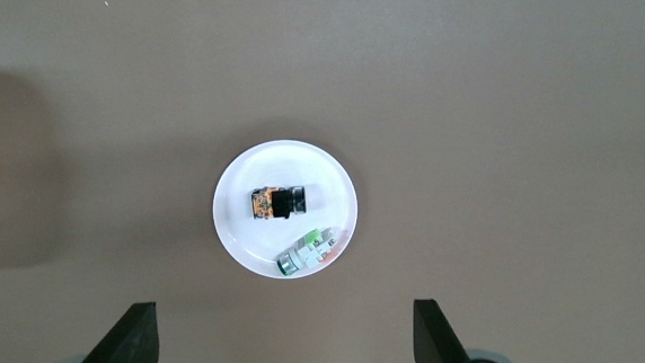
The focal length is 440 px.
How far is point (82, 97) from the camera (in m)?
0.539
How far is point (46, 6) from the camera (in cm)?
51.9
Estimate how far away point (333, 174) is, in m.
0.565
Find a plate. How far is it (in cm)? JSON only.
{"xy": [233, 222], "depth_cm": 57.3}
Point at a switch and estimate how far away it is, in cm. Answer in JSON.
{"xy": [279, 203], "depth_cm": 53.9}
